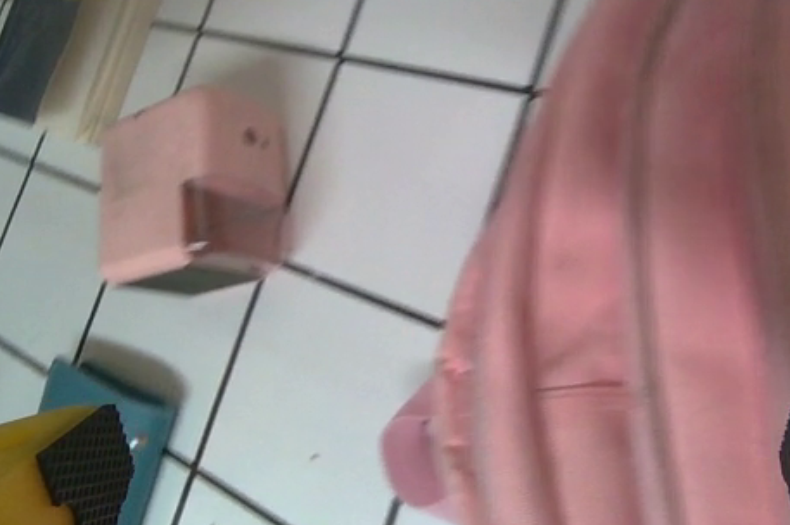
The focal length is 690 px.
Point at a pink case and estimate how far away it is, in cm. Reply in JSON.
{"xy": [194, 164], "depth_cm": 27.2}
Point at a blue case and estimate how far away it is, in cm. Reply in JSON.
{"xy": [149, 415], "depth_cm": 30.7}
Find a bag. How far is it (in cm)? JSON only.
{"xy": [740, 223], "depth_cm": 17.1}
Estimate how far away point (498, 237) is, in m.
0.194
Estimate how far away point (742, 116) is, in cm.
17.5
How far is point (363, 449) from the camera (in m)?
0.271
